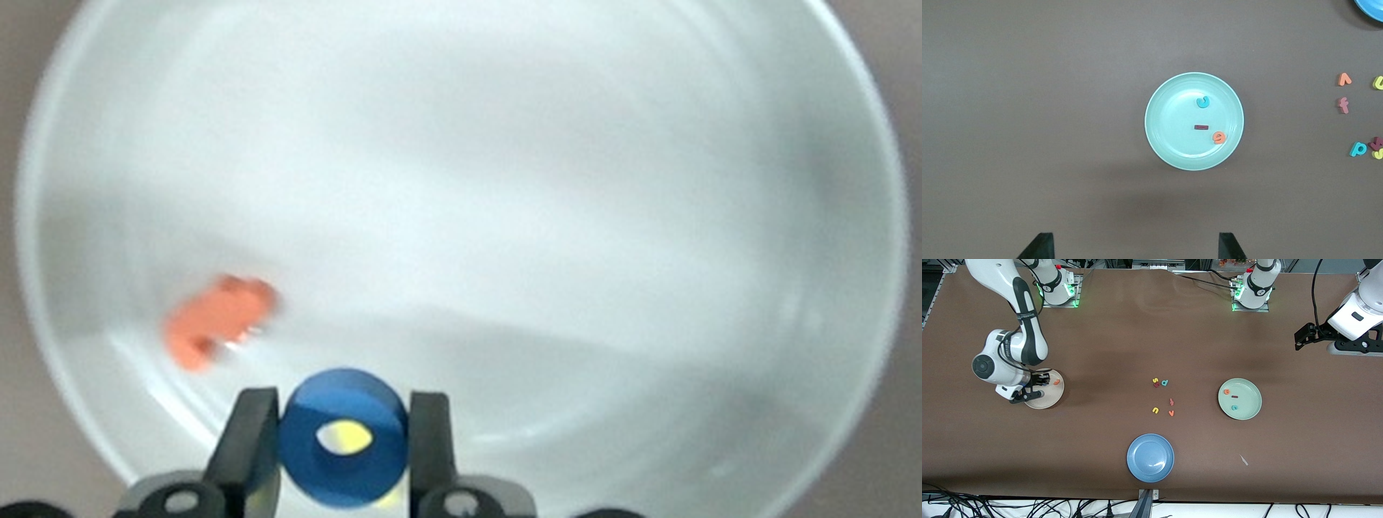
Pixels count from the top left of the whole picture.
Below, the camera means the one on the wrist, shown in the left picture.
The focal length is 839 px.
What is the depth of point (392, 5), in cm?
19.1
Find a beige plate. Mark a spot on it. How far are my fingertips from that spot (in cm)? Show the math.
Where the fingertips would meet: pixel (347, 443), depth ≈ 16.4 cm
Beige plate: pixel (571, 7), depth ≈ 18.8 cm
Forward = object depth − fingertip depth = 18.8 − 16.4 = 2.4 cm
Right of the fingertips ≈ 4.9 cm
Down from the fingertips ≈ -8.9 cm
Distance = √(forward² + right² + down²) = √(2.4² + 4.9² + (-8.9)²) = 10.4 cm
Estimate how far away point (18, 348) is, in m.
0.235
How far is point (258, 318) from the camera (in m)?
0.215
